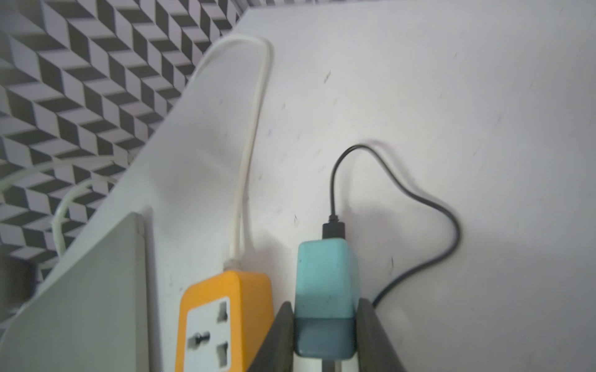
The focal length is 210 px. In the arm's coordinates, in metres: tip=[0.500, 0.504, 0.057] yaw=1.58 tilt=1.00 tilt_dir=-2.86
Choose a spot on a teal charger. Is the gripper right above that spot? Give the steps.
Teal charger: pixel (327, 281)
Going straight down, the gripper lands at: (320, 312)
Offset right in the picture: about 0.006 m
Offset up in the picture: about 0.012 m
Picture right, in the arm's axes = (cos(yaw), sin(yaw)) = (cos(1.58), sin(1.58)) = (-0.009, 1.000)
Picture up, in the arm's axes = (-sin(yaw), cos(yaw)) = (-1.000, -0.009)
Move = offset right * picture right + offset up * picture up = 0.006 * (-0.009, 1.000) + 0.012 * (-1.000, -0.009) = (-0.012, 0.006) m
New position = tip + move = (0.500, 0.504) + (-0.012, 0.006) = (0.488, 0.510) m
Length of the move = sqrt((-0.012)^2 + 0.006^2) = 0.013 m
Lined up (within 0.02 m)? 0.013 < 0.02, so yes
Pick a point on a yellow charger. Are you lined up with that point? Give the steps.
Yellow charger: pixel (226, 305)
Going straight down, the gripper lands at: (320, 312)
Offset right in the picture: about -0.058 m
Offset up in the picture: about 0.003 m
Picture right, in the arm's axes = (cos(yaw), sin(yaw)) = (cos(1.58), sin(1.58)) = (-0.009, 1.000)
Picture up, in the arm's axes = (-sin(yaw), cos(yaw)) = (-1.000, -0.009)
Move = offset right * picture right + offset up * picture up = -0.058 * (-0.009, 1.000) + 0.003 * (-1.000, -0.009) = (-0.002, -0.058) m
New position = tip + move = (0.500, 0.504) + (-0.002, -0.058) = (0.498, 0.446) m
Length of the move = sqrt((-0.002)^2 + (-0.058)^2) = 0.058 m
Lined up (within 0.02 m)? 0.058 >= 0.02, so no
